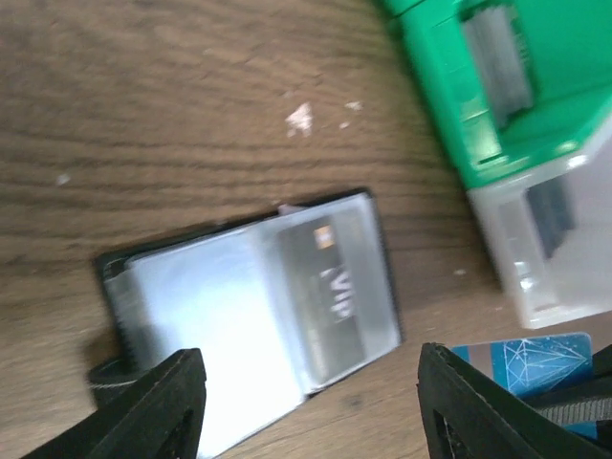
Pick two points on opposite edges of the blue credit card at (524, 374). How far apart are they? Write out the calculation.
Real span ≈ 2.4 cm
Edges: (520, 338), (527, 395)
Apparent span = √((527 - 520)² + (395 - 338)²) = 57 px
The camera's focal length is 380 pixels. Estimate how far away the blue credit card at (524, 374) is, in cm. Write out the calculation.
Distance = focal length · real span / apparent span = 380 · 2.4 / 57 = 16.0 cm
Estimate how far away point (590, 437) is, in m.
0.157
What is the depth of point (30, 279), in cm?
14.3
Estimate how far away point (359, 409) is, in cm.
22.7
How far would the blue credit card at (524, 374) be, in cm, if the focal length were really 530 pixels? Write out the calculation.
Distance = focal length · real span / apparent span = 530 · 2.4 / 57 = 22.3 cm
